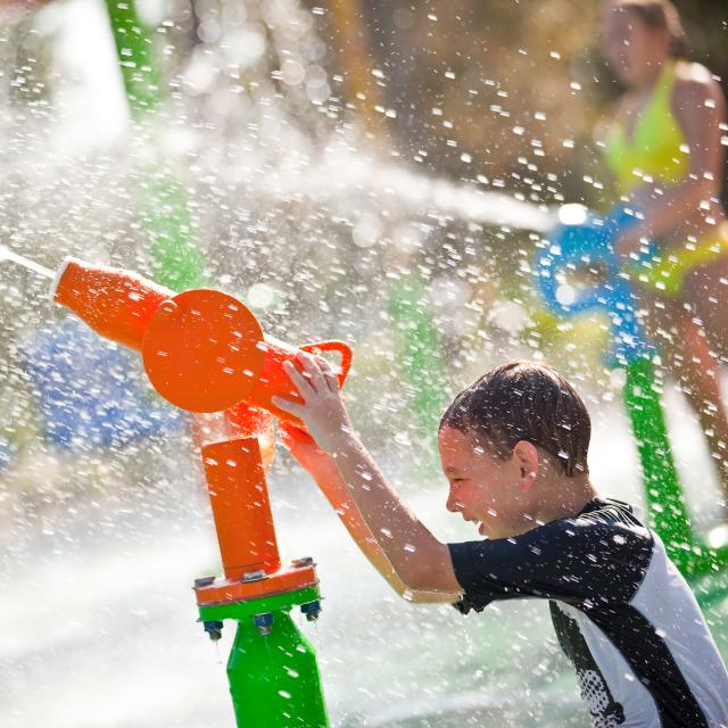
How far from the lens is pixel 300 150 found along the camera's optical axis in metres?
18.7

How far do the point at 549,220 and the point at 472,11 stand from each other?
9.43ft

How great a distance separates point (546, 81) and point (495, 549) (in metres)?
17.9

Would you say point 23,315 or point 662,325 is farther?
point 23,315

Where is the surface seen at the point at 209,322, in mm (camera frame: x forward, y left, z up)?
(2719, 189, 51)

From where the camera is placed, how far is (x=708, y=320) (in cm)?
639

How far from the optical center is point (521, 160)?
20.9m

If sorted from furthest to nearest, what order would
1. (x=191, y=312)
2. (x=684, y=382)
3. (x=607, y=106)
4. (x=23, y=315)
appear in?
(x=607, y=106), (x=23, y=315), (x=684, y=382), (x=191, y=312)

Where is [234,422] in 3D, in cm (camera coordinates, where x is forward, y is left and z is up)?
(303, 18, -8)

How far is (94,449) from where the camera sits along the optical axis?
57.7ft

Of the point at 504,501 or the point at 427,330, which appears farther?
the point at 427,330

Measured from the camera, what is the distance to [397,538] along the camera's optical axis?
9.57 feet

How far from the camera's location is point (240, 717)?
2652 millimetres

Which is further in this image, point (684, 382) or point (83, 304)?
point (684, 382)

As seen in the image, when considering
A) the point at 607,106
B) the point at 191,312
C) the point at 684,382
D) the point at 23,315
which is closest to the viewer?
the point at 191,312

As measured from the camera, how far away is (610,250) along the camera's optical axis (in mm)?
7305

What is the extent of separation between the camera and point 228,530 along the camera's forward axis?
2783 millimetres

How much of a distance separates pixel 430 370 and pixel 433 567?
638 inches

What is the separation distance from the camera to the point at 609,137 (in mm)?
7320

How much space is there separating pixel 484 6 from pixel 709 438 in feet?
45.0

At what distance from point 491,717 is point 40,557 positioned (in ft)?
20.8

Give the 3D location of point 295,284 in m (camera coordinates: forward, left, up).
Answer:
(16.25, 0.50, 0.58)

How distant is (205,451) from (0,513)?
12.4 meters
